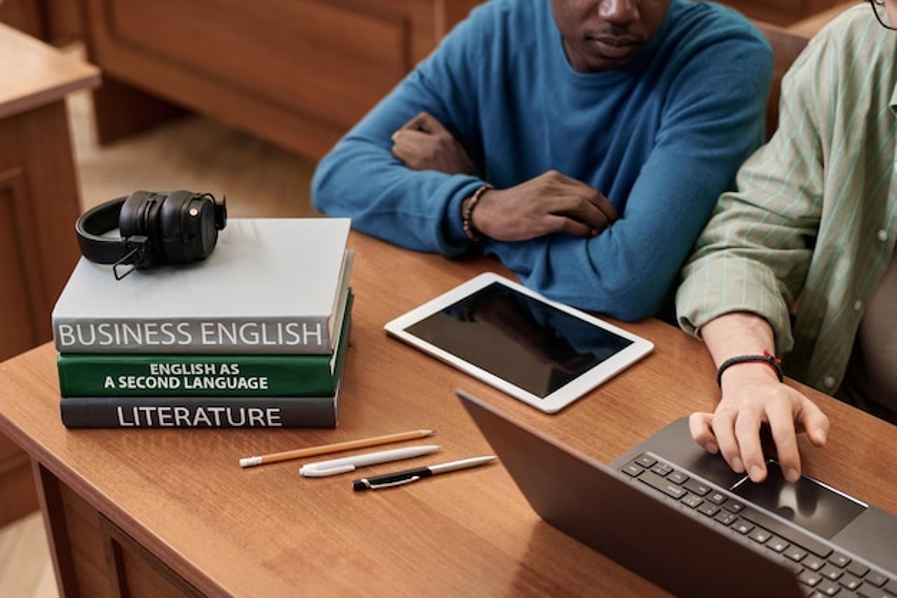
<question>From the viewpoint of this shot, is the black headphones under 0.8 m away?
A) No
B) Yes</question>
<answer>A)</answer>
<question>How much distance separates the camera from the white book at (219, 296)?
A) 2.8 m
B) 4.8 m
C) 1.6 m
D) 8.2 m</question>
<answer>C)</answer>
<question>Estimate depth: the green book at (202, 373).
A) 1.1 m
B) 1.6 m</question>
<answer>B)</answer>
